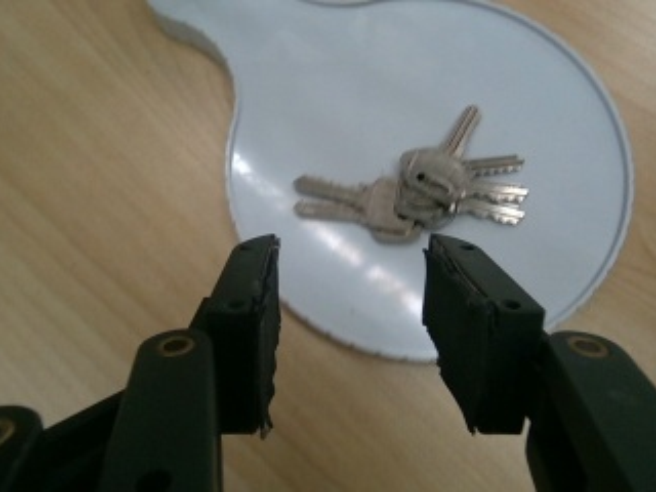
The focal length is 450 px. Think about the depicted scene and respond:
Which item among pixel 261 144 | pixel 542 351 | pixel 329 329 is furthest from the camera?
pixel 261 144

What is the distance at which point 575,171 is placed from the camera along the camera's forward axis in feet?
0.615

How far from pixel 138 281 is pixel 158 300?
13mm

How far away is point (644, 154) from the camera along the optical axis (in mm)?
200

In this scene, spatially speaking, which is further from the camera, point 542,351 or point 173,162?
point 173,162

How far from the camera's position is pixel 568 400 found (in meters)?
0.061

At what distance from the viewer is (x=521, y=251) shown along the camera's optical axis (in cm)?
17.9

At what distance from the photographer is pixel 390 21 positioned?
0.210m

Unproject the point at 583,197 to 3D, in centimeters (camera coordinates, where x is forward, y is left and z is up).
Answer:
(18.4, -10.4, 2.0)

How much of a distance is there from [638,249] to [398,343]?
0.366ft

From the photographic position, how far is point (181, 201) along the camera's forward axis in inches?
7.95

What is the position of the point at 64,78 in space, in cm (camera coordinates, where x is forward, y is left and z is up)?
(22.1, 13.4, 8.5)

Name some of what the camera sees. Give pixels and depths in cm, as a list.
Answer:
- white base plate (538, 101): 19.7 cm

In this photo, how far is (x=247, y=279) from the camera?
8.3cm

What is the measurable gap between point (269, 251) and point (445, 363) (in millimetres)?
43

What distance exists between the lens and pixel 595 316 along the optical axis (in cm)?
18.3

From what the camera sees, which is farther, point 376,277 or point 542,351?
point 376,277

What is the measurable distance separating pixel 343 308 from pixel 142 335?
87 millimetres
